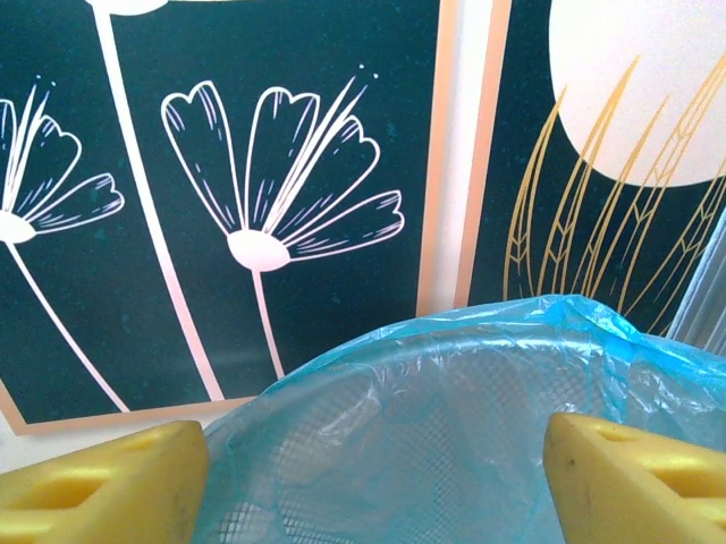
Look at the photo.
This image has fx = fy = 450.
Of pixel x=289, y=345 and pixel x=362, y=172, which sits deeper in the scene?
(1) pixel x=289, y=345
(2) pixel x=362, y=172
1
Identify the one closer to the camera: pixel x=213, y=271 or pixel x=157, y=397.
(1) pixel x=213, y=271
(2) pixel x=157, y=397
1
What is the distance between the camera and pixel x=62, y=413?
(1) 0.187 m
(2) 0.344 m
2
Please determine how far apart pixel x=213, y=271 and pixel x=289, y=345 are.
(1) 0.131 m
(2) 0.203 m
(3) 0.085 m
3
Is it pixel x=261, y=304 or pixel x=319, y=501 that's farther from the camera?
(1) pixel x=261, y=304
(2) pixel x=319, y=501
1
